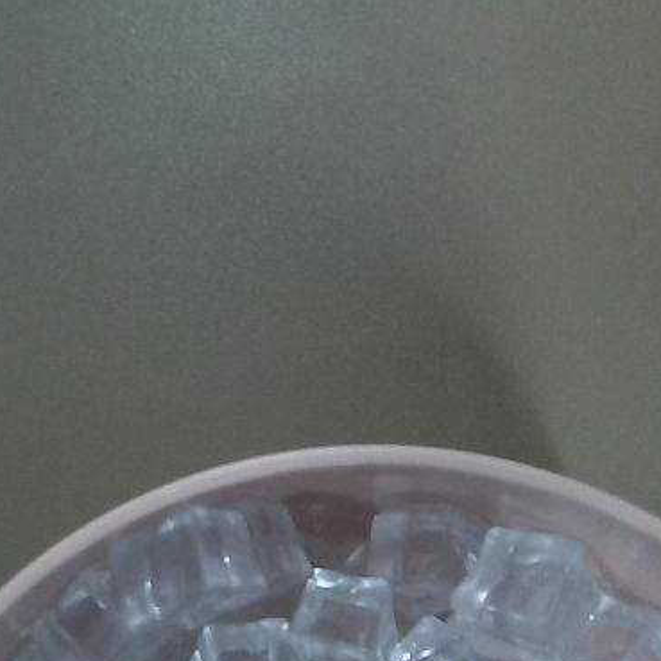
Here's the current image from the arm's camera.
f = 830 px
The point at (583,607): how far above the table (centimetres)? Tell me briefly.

Its height is 6 cm.

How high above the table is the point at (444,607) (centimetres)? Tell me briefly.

Its height is 6 cm.

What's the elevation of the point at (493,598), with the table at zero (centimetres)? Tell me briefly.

Its height is 6 cm.

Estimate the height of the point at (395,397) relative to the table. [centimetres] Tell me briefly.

It's 0 cm up.

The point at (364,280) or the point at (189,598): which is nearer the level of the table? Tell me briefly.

It's the point at (364,280).

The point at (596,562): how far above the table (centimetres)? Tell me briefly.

Its height is 7 cm.

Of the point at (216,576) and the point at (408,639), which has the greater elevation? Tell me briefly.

The point at (216,576) is higher.

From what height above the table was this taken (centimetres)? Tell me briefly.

The camera is at 25 cm.

